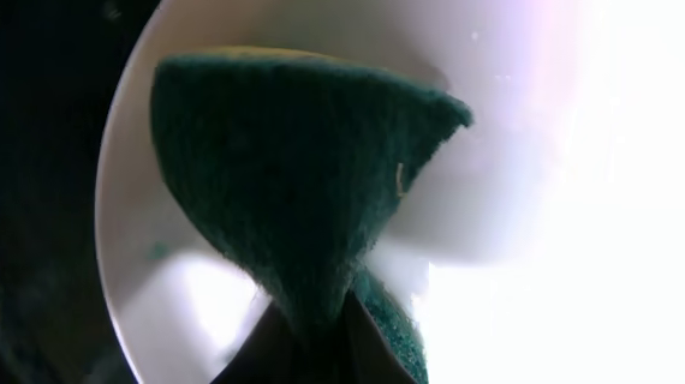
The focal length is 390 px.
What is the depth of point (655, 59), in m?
0.085
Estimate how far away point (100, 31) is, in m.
0.097
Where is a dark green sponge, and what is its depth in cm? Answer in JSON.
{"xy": [298, 137], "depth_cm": 8.0}
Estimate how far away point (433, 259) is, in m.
0.100
